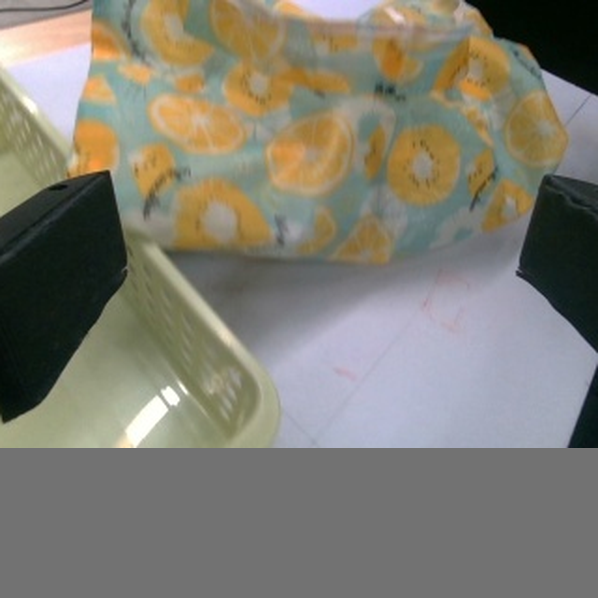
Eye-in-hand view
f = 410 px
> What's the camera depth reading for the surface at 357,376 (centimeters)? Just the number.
24.0
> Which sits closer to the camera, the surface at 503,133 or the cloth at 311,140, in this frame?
cloth at 311,140
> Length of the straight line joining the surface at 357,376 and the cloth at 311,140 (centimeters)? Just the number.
14.1
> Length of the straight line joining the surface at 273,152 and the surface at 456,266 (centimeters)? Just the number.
16.9
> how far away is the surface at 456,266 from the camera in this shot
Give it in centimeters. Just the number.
30.5
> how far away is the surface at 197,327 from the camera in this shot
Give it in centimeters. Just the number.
16.5
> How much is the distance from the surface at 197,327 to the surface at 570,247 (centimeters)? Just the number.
13.4
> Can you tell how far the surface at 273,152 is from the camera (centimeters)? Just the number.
22.7
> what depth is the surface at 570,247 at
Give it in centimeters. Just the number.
7.6
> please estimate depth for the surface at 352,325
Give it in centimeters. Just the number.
25.8
